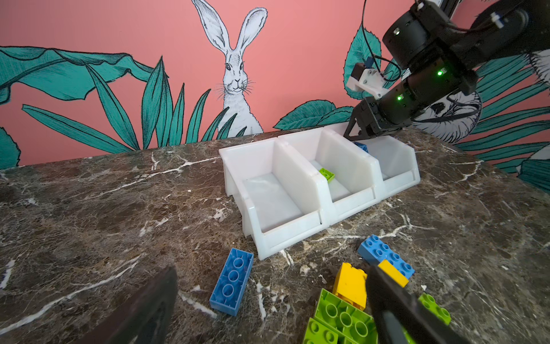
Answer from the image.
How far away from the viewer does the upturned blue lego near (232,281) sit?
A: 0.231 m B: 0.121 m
A
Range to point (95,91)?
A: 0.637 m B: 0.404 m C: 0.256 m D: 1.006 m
B
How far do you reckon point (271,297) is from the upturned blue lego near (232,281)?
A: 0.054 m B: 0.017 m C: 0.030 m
A
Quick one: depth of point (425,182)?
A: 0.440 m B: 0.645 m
A
